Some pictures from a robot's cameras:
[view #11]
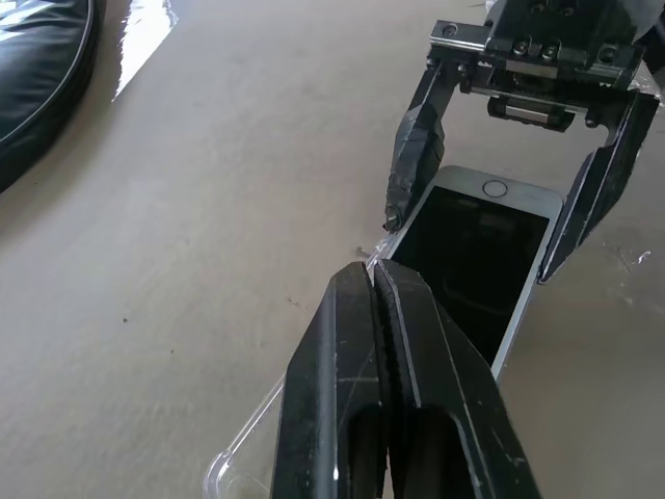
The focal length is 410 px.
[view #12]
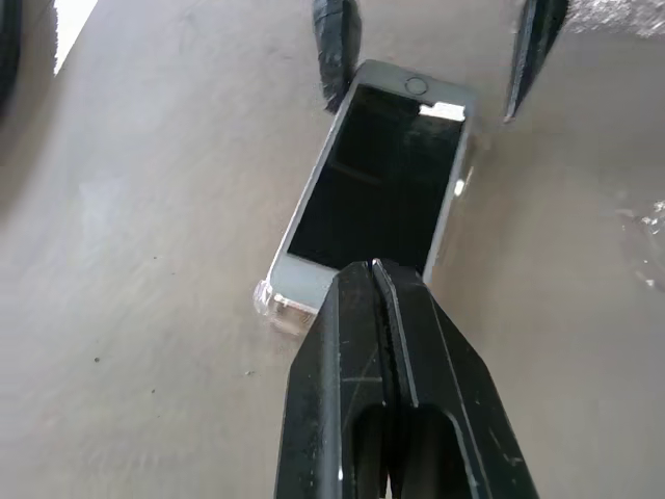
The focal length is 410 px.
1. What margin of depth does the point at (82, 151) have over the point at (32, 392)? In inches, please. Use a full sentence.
The camera's distance to the point at (82, 151) is greater than its distance to the point at (32, 392) by 2.3 inches.
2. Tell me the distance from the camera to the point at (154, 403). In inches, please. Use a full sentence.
The z-distance from the camera to the point at (154, 403) is 5.8 inches.
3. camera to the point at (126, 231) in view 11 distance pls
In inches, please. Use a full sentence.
Along the camera's viewing axis, the point at (126, 231) in view 11 is 7.8 inches out.
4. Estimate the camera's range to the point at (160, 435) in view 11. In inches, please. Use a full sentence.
The point at (160, 435) in view 11 is at a depth of 5.5 inches.
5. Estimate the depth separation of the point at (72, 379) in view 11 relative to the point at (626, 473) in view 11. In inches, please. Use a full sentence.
Compared with the point at (626, 473) in view 11, the point at (72, 379) in view 11 is farther from the lens by 0.9 inches.
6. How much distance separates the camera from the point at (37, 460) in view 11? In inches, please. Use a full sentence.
The point at (37, 460) in view 11 sits 5.4 inches from the camera.
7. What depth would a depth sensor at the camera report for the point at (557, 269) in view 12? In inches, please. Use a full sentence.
The depth of the point at (557, 269) in view 12 is 6.4 inches.
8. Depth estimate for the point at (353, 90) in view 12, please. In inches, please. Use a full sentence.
The point at (353, 90) in view 12 has a depth from the camera of 6.9 inches.
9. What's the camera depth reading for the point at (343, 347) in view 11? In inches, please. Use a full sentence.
Looking through the camera, the point at (343, 347) in view 11 is about 2.5 inches away.
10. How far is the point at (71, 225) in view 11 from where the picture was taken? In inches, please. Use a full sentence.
In camera coordinates, the point at (71, 225) in view 11 has a depth of 7.9 inches.
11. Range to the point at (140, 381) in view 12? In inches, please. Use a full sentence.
The camera sees the point at (140, 381) in view 12 at a depth of 6.0 inches.
